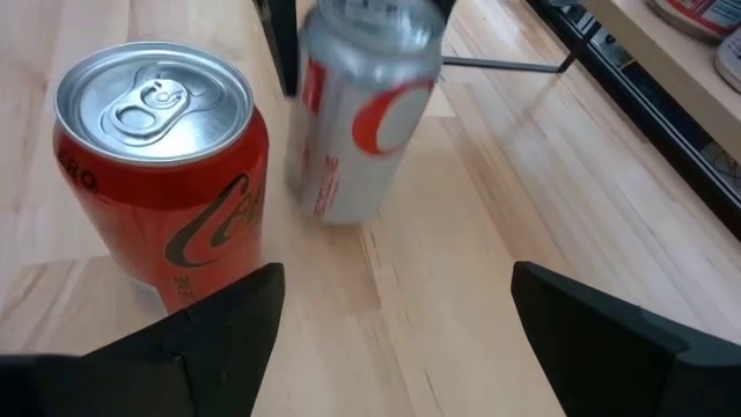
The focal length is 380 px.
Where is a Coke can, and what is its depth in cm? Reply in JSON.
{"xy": [160, 133], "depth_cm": 10.9}
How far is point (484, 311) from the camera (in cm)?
24.7
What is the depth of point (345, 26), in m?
0.154
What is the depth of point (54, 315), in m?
0.181
